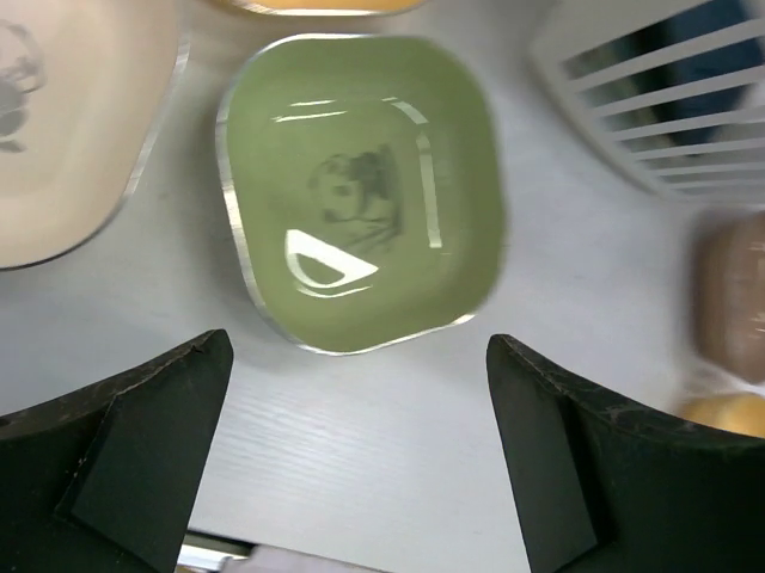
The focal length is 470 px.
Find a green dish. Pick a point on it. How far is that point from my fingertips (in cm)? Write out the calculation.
Where the fingertips would meet: at (356, 343), depth ~ 14.9 cm
Green dish: at (360, 172), depth ~ 24.8 cm
Forward = object depth - fingertip depth = 24.8 - 14.9 = 9.9 cm
Right of the fingertips ~ -0.2 cm
Down from the fingertips ~ -8.0 cm
Straight-line distance = sqrt(forward**2 + right**2 + down**2) = sqrt(9.9**2 + (-0.2)**2 + (-8.0)**2) = 12.7 cm
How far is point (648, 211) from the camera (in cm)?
35.5
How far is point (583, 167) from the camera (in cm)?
32.1
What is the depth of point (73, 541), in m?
0.08
